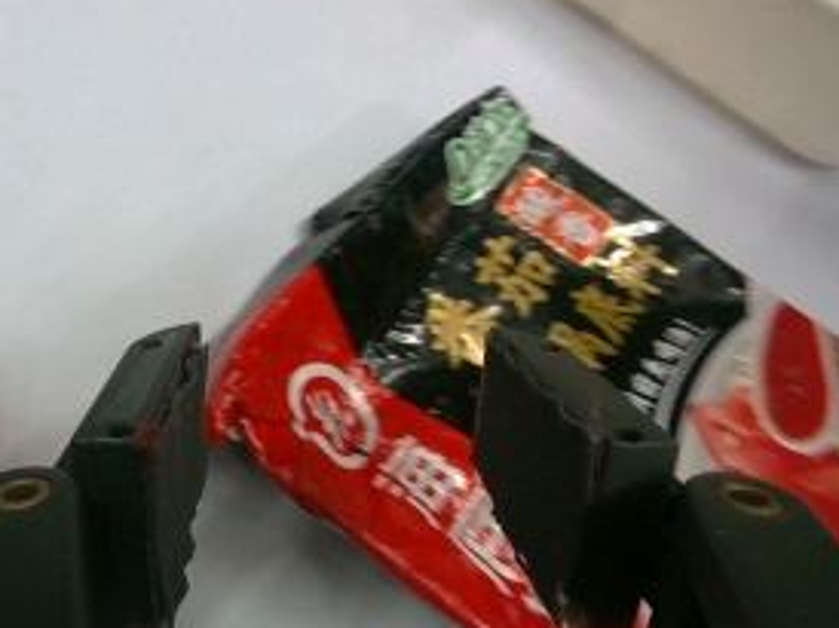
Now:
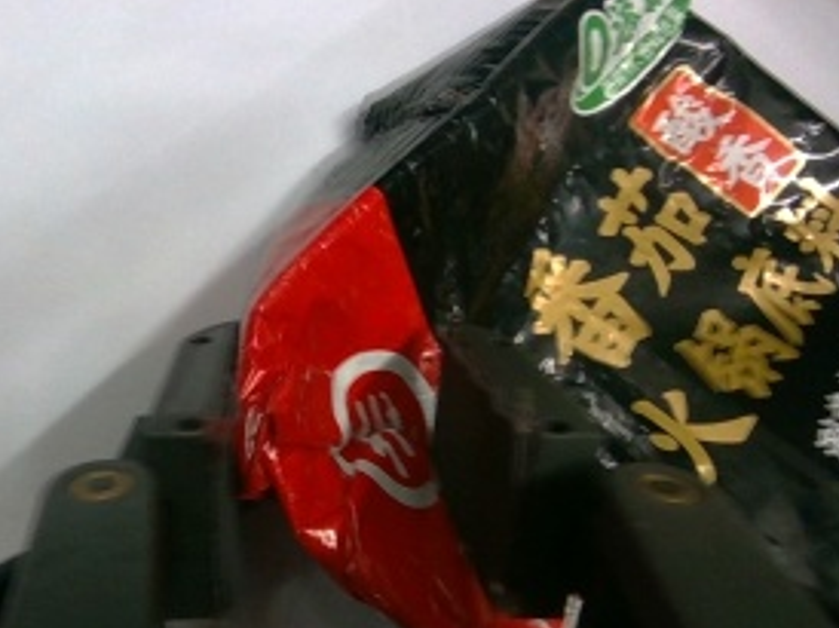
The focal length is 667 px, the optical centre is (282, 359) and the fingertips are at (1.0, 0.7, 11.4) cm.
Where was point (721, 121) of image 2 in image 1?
[558, 202]
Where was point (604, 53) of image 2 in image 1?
[470, 164]
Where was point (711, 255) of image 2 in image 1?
[556, 291]
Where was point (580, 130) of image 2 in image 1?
[458, 215]
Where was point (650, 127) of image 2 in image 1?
[510, 208]
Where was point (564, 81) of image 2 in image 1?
[440, 186]
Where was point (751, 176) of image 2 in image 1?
[580, 238]
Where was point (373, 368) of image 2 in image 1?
[316, 375]
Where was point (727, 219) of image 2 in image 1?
[566, 267]
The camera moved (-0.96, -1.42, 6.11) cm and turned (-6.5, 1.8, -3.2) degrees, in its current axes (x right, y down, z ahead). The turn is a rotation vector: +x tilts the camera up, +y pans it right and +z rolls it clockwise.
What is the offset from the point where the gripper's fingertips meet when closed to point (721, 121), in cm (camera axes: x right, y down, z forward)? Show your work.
Match in image 1: (558, 202)
Lens distortion: small
With the camera's turn undone = (558, 202) rotated by (6.5, -1.8, 3.2) degrees = (553, 138)
Parallax in x = 553 - 721 = -168 px
Pixels from centre = 553 - 282 = 271 px
Depth = (focal length * move right - pixels from centre * move ahead) / parallax = (667 * (-0.96) - 271 * 6.11) / (-168) = (-640.32 - 1655.81) / (-168) = -2296.13 / (-168) = 13.7 cm
Right of the camera = (x - centre x) * depth / focal length = (721 - 282) * 13.7 / 667 = 9.0 cm
Down from the camera = (y - centre y) * depth / focal length = (121 - 359) * 13.7 / 667 = -4.9 cm
Offset = (right, down, depth) - fingertips = (9.0, -4.9, 13.7) - (1.0, 0.7, 11.4) = (8.0, -5.6, 2.3) cm
Between the fingers? no
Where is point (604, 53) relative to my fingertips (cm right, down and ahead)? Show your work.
Match in image 1: (470, 164)
Lens distortion: small
With the camera's turn undone = (470, 164) rotated by (6.5, -1.8, 3.2) degrees = (468, 92)
Parallax in x = 468 - 604 = -136 px
Pixels from centre = 468 - 282 = 186 px
Depth = (focal length * move right - pixels from centre * move ahead) / parallax = (667 * (-0.96) - 186 * 6.11) / (-136) = (-640.32 - 1136.46) / (-136) = -1776.78 / (-136) = 13.1 cm
Right of the camera = (x - centre x) * depth / focal length = (604 - 282) * 13.1 / 667 = 6.3 cm
Down from the camera = (y - centre y) * depth / focal length = (53 - 359) * 13.1 / 667 = -6.0 cm
Offset = (right, down, depth) - fingertips = (6.3, -6.0, 13.1) - (1.0, 0.7, 11.4) = (5.3, -6.7, 1.7) cm
Between the fingers? no
